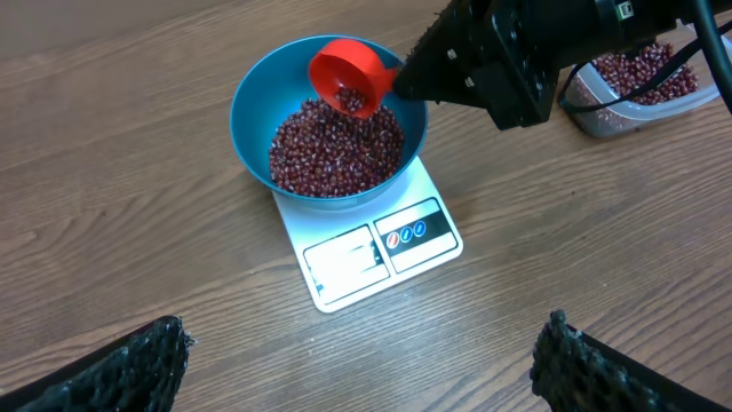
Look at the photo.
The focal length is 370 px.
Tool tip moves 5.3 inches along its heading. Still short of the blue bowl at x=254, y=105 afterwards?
yep
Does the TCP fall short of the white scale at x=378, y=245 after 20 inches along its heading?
nope
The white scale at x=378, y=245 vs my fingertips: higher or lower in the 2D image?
The white scale at x=378, y=245 is higher in the 2D image.
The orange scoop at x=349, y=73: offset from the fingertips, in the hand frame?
The move is 0.6 inches to the left, 1.5 inches up and 9.1 inches forward.
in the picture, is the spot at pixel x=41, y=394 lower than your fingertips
Yep.
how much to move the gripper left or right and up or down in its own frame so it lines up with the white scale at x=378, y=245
The in-plane displacement from the gripper axis to the white scale at x=378, y=245 amounts to 0.4 inches to the right and 4.6 inches down.
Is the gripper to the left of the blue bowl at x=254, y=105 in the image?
nope
